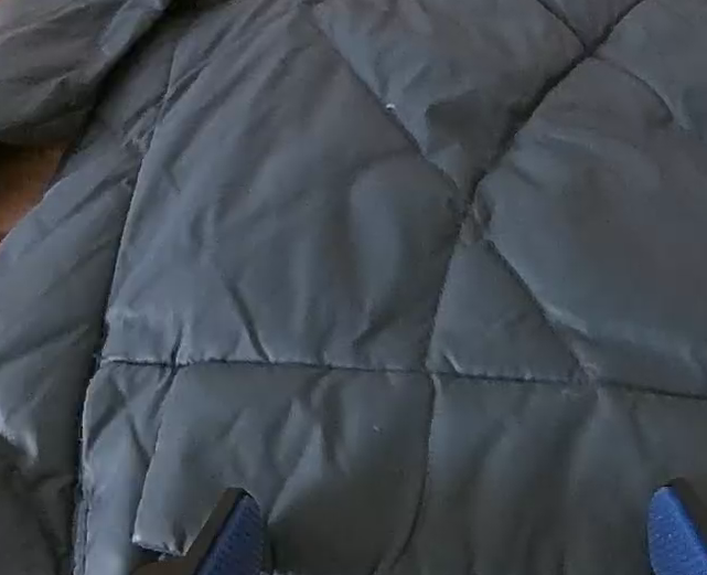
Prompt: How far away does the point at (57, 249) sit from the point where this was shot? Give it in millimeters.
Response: 179 millimeters

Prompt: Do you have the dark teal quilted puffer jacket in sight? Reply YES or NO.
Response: YES

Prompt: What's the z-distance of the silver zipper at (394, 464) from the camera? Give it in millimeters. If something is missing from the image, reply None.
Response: None

